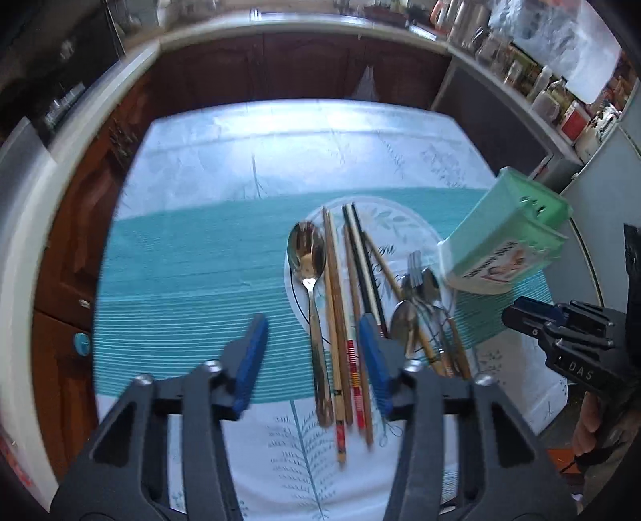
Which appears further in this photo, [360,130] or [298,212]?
[360,130]

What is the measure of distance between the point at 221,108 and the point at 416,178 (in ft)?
1.312

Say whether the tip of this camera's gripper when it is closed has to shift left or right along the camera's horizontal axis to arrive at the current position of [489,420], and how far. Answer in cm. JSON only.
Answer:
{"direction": "right", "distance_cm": 5.3}

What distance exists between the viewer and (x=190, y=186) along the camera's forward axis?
317 mm

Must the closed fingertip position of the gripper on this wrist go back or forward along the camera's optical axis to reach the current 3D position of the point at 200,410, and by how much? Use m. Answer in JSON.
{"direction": "back", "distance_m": 0.076}

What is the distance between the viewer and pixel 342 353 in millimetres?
235

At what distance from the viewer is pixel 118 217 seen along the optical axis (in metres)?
0.287

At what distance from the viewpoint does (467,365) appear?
0.758 ft

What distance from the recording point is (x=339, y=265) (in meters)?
0.279

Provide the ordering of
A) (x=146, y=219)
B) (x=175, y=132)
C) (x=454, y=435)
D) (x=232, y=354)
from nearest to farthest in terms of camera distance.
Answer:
(x=232, y=354), (x=454, y=435), (x=146, y=219), (x=175, y=132)

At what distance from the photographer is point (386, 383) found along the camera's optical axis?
0.071 metres

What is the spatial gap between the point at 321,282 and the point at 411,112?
46.0 centimetres

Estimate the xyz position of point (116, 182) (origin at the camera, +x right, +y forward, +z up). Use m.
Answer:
(-0.399, 0.362, 0.142)

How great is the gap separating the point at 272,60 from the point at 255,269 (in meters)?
0.788

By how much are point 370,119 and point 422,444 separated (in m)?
0.502

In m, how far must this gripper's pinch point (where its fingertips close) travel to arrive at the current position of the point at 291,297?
0.132

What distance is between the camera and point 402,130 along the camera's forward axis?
0.422 meters

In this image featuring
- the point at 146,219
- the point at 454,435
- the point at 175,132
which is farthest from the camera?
the point at 175,132

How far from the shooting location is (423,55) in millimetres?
681

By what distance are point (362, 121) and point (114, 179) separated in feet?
1.660

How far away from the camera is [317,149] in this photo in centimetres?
36.9

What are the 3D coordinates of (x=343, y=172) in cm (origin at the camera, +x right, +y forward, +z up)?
(4.2, 34.8, 11.7)

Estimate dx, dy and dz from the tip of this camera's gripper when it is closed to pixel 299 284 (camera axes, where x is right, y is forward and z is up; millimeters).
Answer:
(-16, 136, 0)

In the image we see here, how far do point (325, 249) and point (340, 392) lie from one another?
6.30 inches

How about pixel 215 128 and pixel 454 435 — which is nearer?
pixel 454 435

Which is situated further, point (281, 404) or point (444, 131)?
point (444, 131)

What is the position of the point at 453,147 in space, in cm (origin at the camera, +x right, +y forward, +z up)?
(29.0, 42.3, 22.0)
